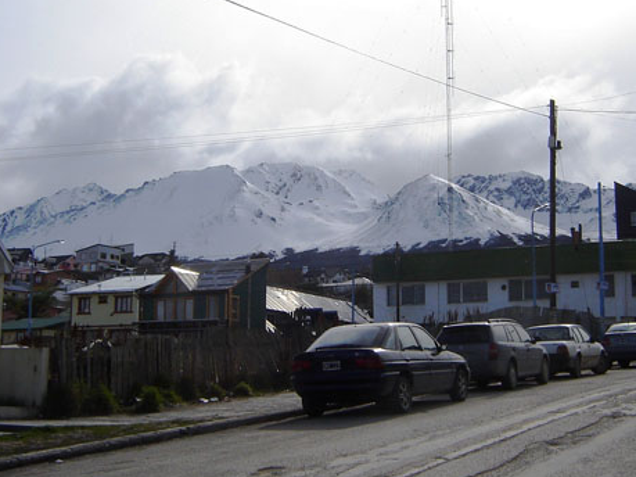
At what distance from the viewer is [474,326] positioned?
68.7 feet

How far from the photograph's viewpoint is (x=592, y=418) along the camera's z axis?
44.2 ft

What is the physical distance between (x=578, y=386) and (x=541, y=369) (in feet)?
5.77

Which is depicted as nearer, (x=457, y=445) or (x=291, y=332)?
(x=457, y=445)

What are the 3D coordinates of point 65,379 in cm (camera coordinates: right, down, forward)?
(-455, 254, 1697)

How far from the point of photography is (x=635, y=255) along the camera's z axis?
2404 inches

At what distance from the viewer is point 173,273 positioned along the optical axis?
5690 cm

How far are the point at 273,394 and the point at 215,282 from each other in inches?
1319

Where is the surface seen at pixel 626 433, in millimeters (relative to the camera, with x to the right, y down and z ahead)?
(3848, 2423, 11687)

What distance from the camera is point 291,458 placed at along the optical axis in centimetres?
1069

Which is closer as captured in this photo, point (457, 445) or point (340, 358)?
point (457, 445)

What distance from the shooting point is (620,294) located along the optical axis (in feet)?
201

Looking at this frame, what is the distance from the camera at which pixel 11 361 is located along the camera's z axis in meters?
17.0

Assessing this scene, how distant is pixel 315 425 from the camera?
14792mm

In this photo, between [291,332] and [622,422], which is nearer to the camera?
[622,422]

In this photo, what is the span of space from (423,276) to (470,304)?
4373 millimetres

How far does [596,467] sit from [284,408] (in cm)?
878

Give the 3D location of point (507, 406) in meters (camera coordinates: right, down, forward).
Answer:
(3.22, 2.85, 15.92)

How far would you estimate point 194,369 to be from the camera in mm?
20203

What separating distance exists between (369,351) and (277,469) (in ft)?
19.3

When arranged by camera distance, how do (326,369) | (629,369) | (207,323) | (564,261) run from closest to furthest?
(326,369)
(629,369)
(207,323)
(564,261)

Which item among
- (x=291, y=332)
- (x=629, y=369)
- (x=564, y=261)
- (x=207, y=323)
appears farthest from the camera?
(x=564, y=261)

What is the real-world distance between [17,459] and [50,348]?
232 inches
